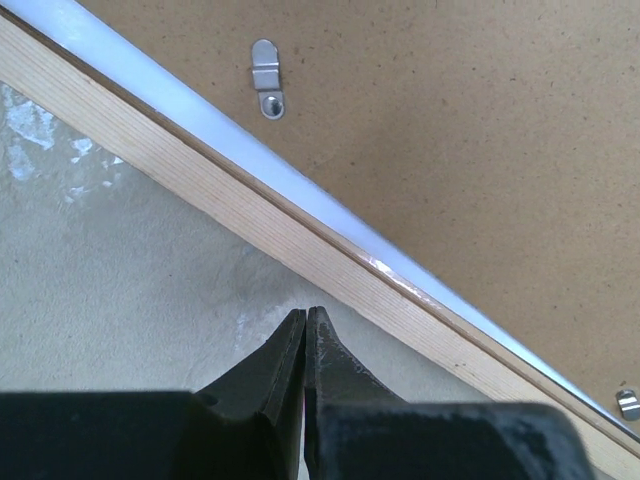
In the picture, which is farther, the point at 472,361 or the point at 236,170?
the point at 472,361

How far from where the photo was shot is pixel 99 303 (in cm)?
15.8

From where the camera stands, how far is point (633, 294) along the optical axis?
0.154 metres

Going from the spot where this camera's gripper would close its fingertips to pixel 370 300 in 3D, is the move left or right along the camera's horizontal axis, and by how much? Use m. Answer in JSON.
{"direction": "right", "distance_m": 0.022}

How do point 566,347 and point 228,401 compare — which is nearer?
point 228,401

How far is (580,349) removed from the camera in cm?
16.5

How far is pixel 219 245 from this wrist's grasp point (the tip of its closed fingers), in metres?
0.042

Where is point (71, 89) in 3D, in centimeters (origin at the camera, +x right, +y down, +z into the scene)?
(-7.1, -4.3, 12.5)

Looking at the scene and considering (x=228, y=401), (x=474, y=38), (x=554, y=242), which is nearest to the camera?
(x=228, y=401)

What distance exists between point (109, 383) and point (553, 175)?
17.7cm

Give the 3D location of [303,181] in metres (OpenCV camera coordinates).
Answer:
(-0.005, -0.019, 0.140)

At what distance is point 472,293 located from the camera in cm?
15.4

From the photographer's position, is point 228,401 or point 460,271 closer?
point 228,401

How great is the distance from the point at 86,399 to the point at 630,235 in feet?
0.550

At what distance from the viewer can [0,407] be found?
0.107ft

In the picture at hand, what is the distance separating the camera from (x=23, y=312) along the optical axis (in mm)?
155

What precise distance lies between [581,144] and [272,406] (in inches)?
4.84

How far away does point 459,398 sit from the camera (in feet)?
0.627

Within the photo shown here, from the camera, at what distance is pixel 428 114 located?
0.421 ft

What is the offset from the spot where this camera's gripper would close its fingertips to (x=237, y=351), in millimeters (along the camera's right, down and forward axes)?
(-29, 18, 23)

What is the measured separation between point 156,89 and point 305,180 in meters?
0.052

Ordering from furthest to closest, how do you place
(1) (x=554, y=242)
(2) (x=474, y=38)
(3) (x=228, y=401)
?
(1) (x=554, y=242) > (2) (x=474, y=38) > (3) (x=228, y=401)

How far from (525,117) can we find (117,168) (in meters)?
0.132

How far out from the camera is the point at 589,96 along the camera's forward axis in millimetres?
125

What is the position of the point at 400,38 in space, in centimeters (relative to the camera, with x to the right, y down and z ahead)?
(2.3, -5.7, 12.2)

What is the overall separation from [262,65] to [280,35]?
0.034 feet

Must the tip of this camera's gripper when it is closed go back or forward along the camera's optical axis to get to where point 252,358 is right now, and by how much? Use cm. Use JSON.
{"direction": "back", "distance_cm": 5.1}
